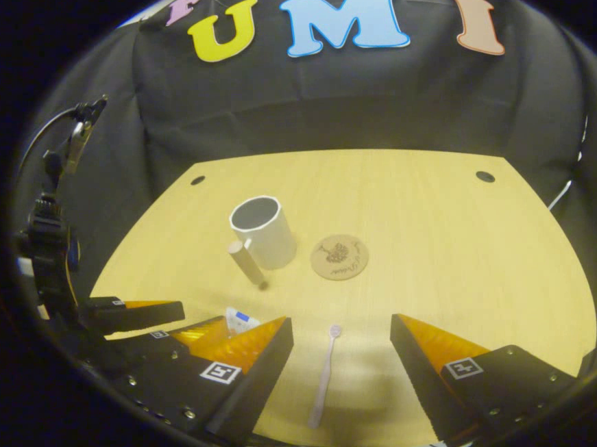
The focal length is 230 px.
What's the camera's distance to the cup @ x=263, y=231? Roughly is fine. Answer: 29 cm
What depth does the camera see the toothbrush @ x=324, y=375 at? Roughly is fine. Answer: 20 cm
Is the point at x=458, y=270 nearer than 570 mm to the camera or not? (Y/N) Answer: Y
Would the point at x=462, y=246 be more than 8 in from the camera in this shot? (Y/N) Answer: Y
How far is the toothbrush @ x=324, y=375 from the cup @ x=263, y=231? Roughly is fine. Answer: 22 cm
